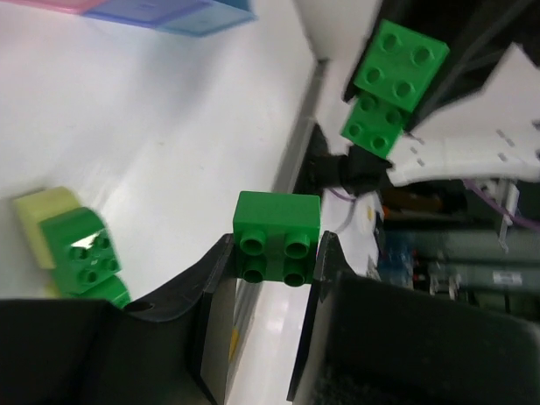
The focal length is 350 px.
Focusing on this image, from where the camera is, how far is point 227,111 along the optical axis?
0.428 meters

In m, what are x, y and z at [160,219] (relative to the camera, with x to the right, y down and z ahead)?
(-0.105, 0.016, 0.328)

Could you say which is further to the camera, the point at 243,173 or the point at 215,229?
the point at 243,173

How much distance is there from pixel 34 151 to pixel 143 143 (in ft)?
0.309

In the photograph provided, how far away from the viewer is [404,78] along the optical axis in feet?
0.534

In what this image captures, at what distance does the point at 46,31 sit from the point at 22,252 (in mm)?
155

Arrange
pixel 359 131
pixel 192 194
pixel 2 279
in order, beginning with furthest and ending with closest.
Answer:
1. pixel 192 194
2. pixel 2 279
3. pixel 359 131

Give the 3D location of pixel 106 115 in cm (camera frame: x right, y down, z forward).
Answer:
(-13.5, -7.2, 28.1)

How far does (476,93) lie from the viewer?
211 mm

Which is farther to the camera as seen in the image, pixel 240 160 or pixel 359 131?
pixel 240 160

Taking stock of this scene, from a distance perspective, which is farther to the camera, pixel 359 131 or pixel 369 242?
pixel 369 242

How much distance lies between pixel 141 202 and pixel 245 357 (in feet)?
0.826

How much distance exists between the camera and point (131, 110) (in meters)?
0.303

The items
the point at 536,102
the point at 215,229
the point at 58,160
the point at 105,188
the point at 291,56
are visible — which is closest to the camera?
the point at 58,160

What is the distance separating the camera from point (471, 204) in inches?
153.84

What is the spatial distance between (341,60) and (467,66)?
2.007 ft

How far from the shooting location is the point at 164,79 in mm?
337

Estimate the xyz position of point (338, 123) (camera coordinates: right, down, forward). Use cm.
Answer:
(15.3, -17.7, 77.4)

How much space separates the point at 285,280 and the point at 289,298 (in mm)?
430

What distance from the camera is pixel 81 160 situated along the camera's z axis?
262 millimetres

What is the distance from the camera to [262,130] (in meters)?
0.503

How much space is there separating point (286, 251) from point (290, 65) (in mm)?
526

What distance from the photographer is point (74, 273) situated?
20.7cm
